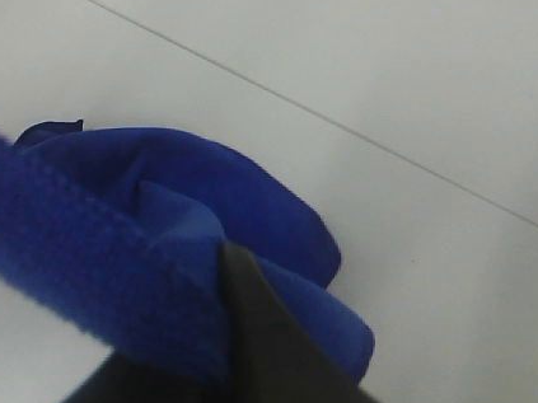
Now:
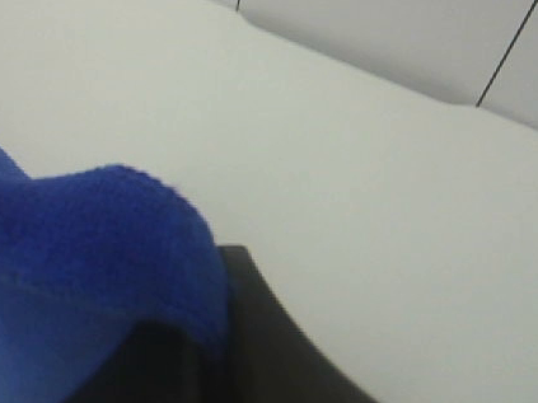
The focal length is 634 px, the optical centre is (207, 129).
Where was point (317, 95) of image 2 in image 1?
out of view
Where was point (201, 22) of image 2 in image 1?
out of view
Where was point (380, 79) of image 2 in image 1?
out of view
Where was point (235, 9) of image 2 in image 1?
out of view
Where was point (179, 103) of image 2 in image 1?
out of view
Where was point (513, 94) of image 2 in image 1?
out of view
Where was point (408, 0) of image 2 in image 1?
out of view
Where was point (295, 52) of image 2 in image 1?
out of view
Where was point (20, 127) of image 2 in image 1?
out of view
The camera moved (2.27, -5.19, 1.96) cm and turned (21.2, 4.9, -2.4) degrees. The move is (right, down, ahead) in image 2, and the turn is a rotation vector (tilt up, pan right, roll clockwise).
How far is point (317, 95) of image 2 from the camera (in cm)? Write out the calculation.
Match in image 1: out of view, so can't triangulate
Estimated depth ≈ 74.0 cm
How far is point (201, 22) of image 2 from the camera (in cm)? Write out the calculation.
Match in image 1: out of view, so can't triangulate
Estimated depth ≈ 83.2 cm
